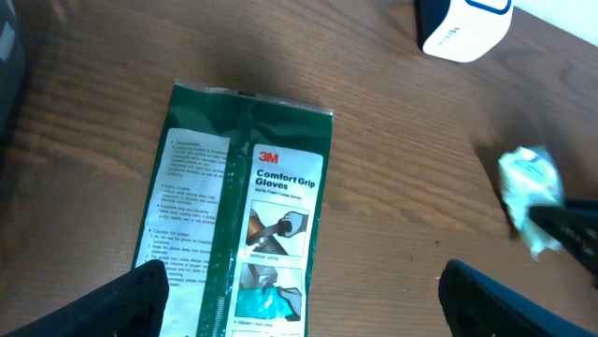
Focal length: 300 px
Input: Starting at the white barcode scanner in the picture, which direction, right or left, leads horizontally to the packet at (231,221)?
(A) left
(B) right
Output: (A) left
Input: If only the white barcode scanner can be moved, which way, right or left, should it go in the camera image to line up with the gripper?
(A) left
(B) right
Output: (A) left
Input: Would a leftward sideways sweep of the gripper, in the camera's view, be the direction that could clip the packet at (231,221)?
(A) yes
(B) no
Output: (A) yes
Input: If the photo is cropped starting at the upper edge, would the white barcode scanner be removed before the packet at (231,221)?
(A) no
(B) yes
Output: (B) yes
